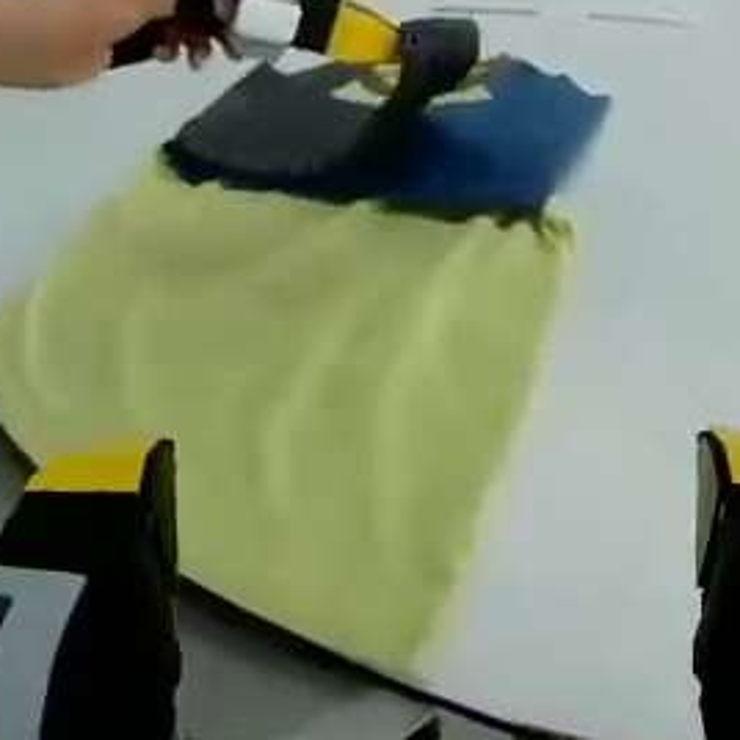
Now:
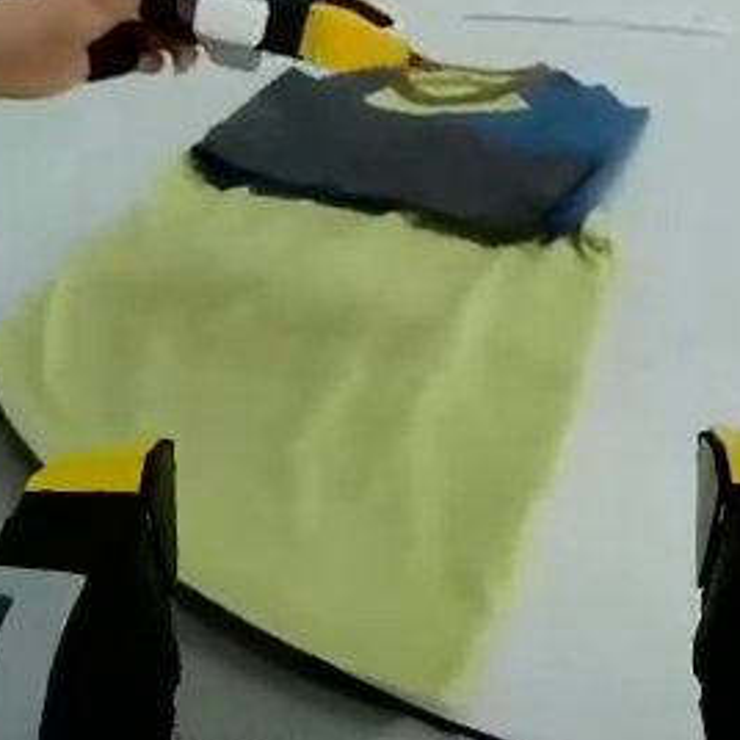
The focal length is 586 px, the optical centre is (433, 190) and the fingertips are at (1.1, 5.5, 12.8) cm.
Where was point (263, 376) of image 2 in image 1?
[236, 366]
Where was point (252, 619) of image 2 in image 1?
[220, 591]
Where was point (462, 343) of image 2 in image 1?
[427, 328]
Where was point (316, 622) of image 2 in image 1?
[284, 595]
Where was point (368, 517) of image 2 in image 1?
[336, 496]
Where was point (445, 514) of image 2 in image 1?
[411, 492]
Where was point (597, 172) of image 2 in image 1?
[558, 159]
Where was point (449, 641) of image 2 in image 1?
[414, 611]
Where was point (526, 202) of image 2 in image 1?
[487, 190]
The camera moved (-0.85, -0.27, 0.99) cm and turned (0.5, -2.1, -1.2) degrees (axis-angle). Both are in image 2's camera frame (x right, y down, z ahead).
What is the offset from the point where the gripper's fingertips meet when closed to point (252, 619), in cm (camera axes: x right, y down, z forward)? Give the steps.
Same point in image 1: (220, 591)
Lens distortion: too large to triangulate
Depth ≈ 17.4 cm
Right of the camera ≈ -7.0 cm
Down from the camera ≈ 16.7 cm
From the fingertips = (right, down, depth) − fingertips = (-7.0, 16.7, 17.4) − (1.1, 5.5, 12.8) = (-8.1, 11.2, 4.6) cm
Between the fingers? no
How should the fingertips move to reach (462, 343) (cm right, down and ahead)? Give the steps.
Same point in image 1: (427, 328)
Lens distortion: too large to triangulate
Depth ≈ 27.4 cm
Right of the camera ≈ 1.4 cm
Down from the camera ≈ 7.4 cm
From the fingertips = (right, down, depth) − fingertips = (1.4, 7.4, 27.4) − (1.1, 5.5, 12.8) = (0.3, 1.9, 14.6) cm
Between the fingers? no
